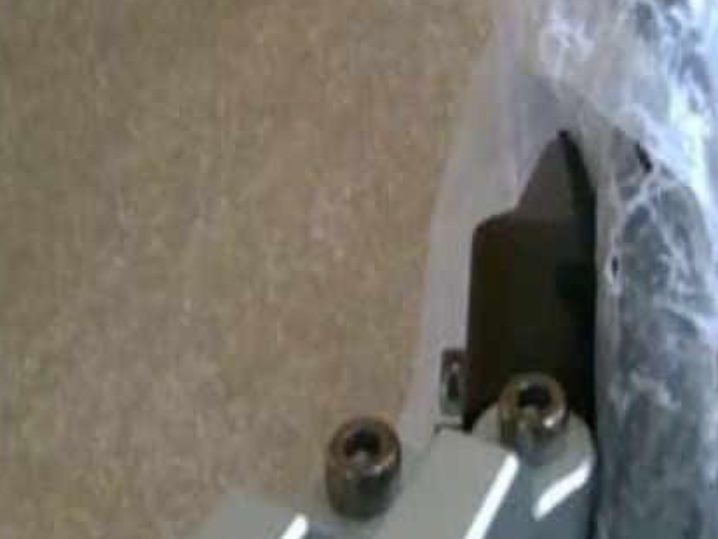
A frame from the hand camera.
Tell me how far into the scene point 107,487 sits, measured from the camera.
Around 0.486 meters.
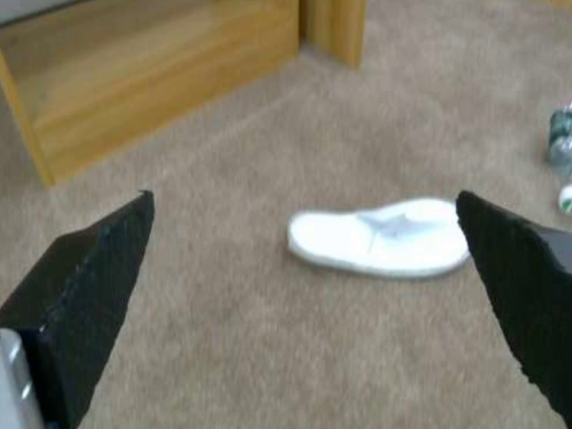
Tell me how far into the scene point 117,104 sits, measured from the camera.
Around 0.655 meters.
